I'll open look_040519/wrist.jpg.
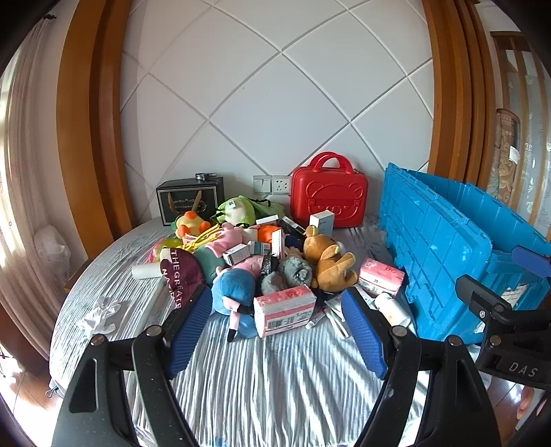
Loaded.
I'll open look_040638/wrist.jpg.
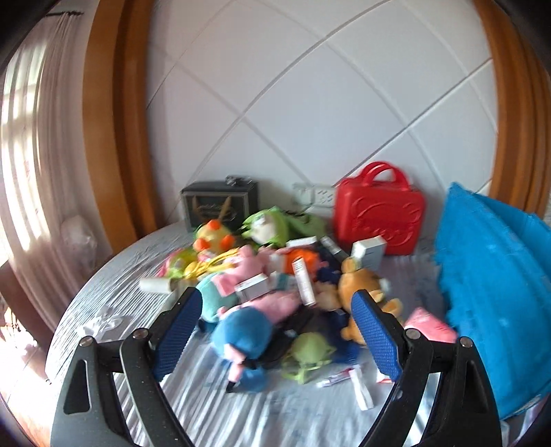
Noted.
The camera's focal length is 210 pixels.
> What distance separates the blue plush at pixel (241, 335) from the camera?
316 millimetres
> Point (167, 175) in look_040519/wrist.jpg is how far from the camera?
791 millimetres
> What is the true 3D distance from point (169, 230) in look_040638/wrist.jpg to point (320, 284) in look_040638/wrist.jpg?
666 millimetres
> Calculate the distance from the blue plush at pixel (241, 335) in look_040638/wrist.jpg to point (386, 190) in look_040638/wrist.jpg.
523 millimetres
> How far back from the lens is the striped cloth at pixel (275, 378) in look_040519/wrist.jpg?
329 millimetres
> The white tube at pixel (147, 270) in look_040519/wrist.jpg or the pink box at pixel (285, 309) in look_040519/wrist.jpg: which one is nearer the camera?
The pink box
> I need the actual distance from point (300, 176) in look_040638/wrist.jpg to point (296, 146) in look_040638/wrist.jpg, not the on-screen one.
110 millimetres
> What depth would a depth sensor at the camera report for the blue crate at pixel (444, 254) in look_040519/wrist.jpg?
286 millimetres
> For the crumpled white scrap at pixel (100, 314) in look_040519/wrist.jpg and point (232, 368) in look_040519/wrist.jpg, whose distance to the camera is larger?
The crumpled white scrap at pixel (100, 314) in look_040519/wrist.jpg
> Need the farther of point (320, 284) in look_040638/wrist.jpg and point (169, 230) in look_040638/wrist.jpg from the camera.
Point (169, 230) in look_040638/wrist.jpg
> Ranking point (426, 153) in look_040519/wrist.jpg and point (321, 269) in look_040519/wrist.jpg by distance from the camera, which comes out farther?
Point (426, 153) in look_040519/wrist.jpg
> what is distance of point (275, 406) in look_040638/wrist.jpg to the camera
268 millimetres
